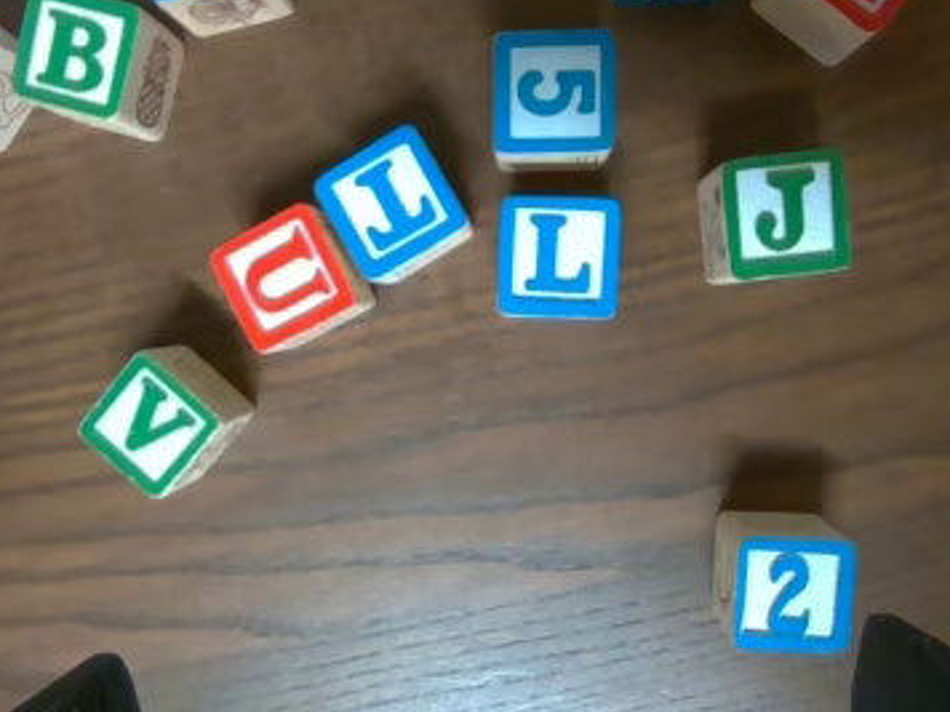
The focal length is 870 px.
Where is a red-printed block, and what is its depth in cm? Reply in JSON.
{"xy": [300, 294], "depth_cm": 22.4}
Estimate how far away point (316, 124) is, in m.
0.249
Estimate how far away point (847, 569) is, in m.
0.221
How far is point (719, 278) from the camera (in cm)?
23.1
